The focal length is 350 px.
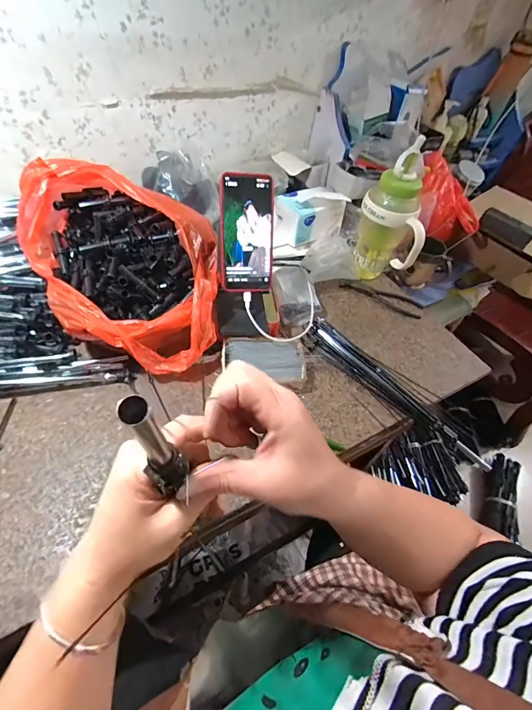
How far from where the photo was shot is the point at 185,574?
103.9 centimetres

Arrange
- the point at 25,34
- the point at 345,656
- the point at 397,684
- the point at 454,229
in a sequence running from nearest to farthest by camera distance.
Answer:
the point at 397,684 < the point at 345,656 < the point at 25,34 < the point at 454,229

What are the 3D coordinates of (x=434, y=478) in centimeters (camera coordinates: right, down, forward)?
(55.4, 40.6, 113.8)

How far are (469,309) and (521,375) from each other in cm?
48.5

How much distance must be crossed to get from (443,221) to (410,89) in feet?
1.019

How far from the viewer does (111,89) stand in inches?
23.68

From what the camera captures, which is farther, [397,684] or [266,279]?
[266,279]

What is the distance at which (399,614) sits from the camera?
0.447m

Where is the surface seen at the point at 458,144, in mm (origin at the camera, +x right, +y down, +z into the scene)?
(586, -640, 1054)

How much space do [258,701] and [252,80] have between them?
0.924 m

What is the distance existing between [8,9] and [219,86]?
1.106 ft

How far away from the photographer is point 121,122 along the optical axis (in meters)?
0.647

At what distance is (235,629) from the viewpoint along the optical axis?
0.280 m

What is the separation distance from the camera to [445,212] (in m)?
0.874

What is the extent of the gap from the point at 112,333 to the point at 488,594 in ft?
1.543

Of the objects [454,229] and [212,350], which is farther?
[454,229]

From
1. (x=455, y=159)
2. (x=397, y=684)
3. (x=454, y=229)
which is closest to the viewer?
(x=397, y=684)

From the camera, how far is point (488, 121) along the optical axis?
1.076 metres

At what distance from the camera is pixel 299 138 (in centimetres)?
87.2

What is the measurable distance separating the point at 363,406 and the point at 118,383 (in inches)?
15.12

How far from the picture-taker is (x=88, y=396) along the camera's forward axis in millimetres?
509

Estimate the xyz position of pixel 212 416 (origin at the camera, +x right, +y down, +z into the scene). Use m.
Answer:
(-0.031, 0.036, 0.202)

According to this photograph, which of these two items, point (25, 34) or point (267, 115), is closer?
point (25, 34)
